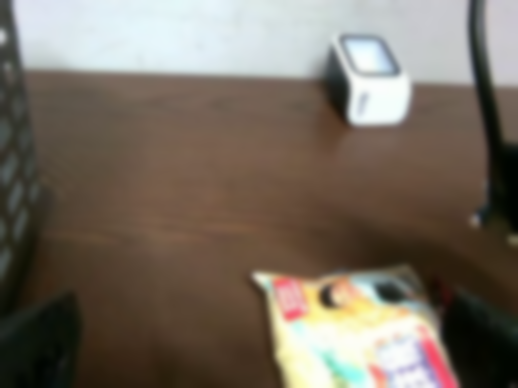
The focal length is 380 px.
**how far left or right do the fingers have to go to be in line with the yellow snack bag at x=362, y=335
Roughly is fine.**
0.07 metres to the right

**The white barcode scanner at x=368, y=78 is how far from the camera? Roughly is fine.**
0.48 metres

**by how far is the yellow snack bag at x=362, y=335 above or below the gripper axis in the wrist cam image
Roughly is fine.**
0.13 metres down

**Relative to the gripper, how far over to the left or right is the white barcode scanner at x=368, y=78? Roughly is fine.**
0.14 metres to the right

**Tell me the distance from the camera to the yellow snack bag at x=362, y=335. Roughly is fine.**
0.25 metres

